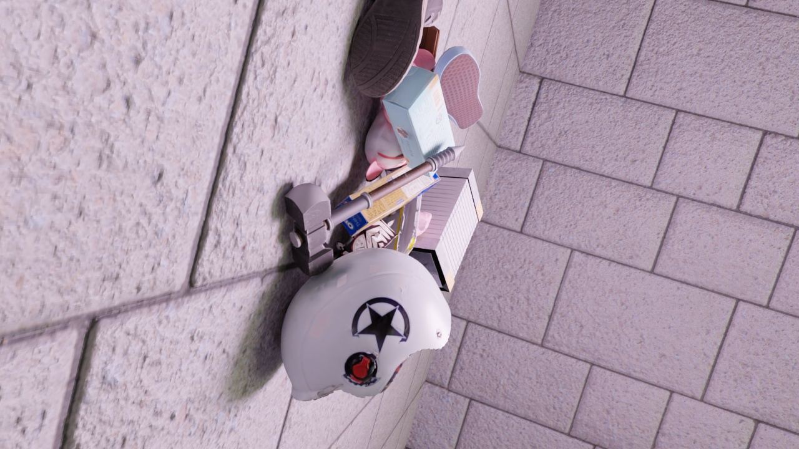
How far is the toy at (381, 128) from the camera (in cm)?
94.8
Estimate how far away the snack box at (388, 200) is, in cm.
96.0
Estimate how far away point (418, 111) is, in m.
0.852
